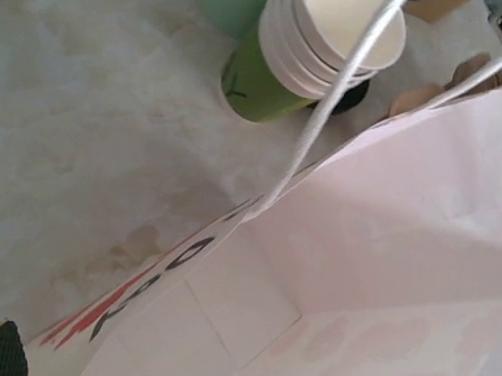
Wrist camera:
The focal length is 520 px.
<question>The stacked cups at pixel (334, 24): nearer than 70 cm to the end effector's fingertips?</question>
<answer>Yes.</answer>
